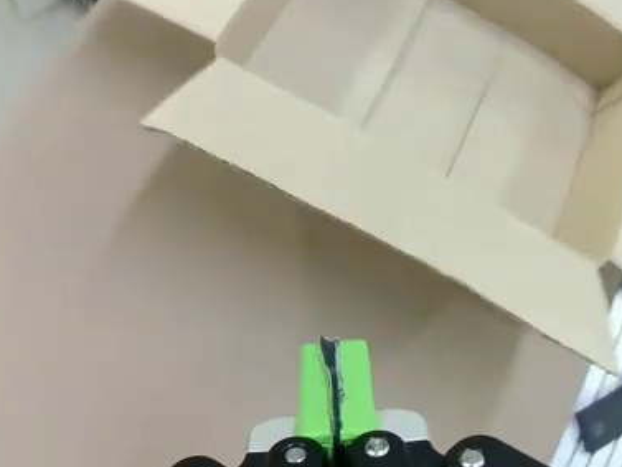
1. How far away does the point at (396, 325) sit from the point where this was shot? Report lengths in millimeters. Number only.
512
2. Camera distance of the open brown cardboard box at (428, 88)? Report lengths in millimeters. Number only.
566
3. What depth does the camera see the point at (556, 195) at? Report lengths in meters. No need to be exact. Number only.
0.56
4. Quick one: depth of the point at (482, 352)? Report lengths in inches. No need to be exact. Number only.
21
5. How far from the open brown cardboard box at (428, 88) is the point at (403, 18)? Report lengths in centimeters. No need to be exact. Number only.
8
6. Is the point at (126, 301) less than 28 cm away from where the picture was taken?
No
